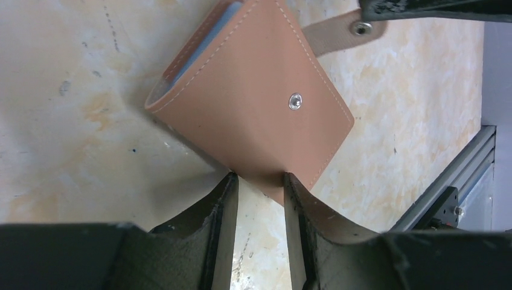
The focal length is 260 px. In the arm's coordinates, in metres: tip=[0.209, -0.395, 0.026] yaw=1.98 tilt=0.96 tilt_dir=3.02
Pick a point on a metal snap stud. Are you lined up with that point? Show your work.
Metal snap stud: at (296, 99)
Going straight down, the gripper lands at: (260, 179)
Offset right in the image ≈ 0.008 m
Offset up in the image ≈ 0.043 m
Image right, in the arm's axes = (cos(yaw), sin(yaw)) = (cos(1.98), sin(1.98)) = (-0.398, 0.917)
Image up, in the arm's axes = (-sin(yaw), cos(yaw)) = (-0.917, -0.398)
Move = offset right × image right + offset up × image up = 0.008 × (-0.398, 0.917) + 0.043 × (-0.917, -0.398) = (-0.043, -0.010) m
Target = tip + move = (0.209, -0.395) + (-0.043, -0.010) = (0.166, -0.405) m
Distance to move = √((-0.043)² + (-0.010)²) = 0.044 m
Lined up (within 0.02 m)? 0.044 ≥ 0.02, so no
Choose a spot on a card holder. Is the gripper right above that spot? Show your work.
Card holder: at (253, 104)
Going straight down, the gripper lands at: (260, 179)
Offset right in the image ≈ -0.017 m
Offset up in the image ≈ 0.040 m
Image right, in the arm's axes = (cos(yaw), sin(yaw)) = (cos(1.98), sin(1.98)) = (-0.398, 0.917)
Image up, in the arm's axes = (-sin(yaw), cos(yaw)) = (-0.917, -0.398)
Move = offset right × image right + offset up × image up = -0.017 × (-0.398, 0.917) + 0.040 × (-0.917, -0.398) = (-0.030, -0.032) m
Target = tip + move = (0.209, -0.395) + (-0.030, -0.032) = (0.179, -0.427) m
Distance to move = √((-0.030)² + (-0.032)²) = 0.044 m
Lined up (within 0.02 m)? 0.044 ≥ 0.02, so no
